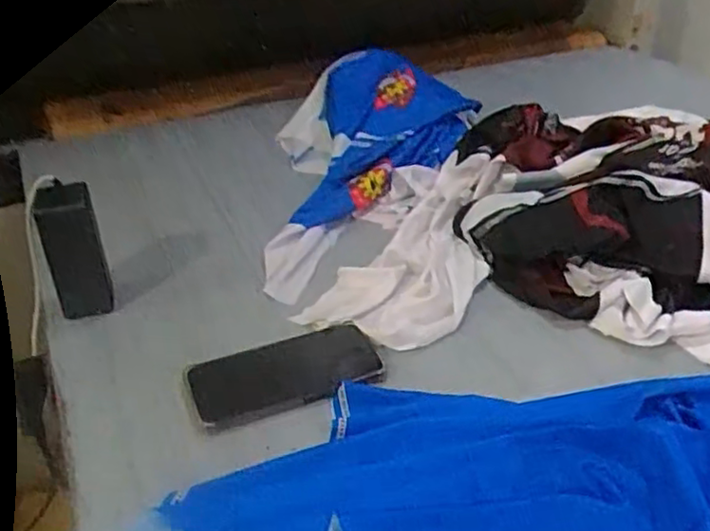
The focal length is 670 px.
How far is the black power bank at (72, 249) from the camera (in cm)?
70.2
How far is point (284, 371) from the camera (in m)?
0.612
